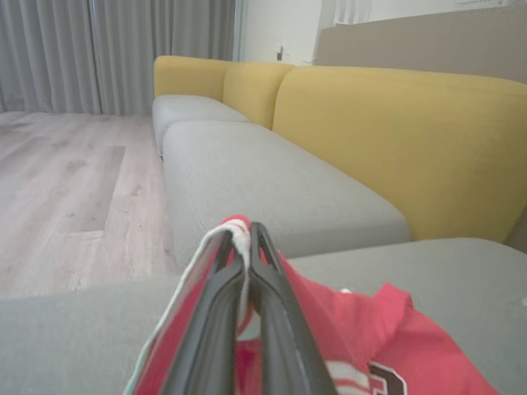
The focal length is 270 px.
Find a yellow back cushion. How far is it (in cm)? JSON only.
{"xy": [443, 139], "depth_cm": 63.3}
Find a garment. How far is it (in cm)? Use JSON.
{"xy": [390, 354], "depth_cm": 25.7}
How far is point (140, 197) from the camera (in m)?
1.37
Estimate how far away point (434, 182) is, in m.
0.66
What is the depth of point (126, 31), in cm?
289.5
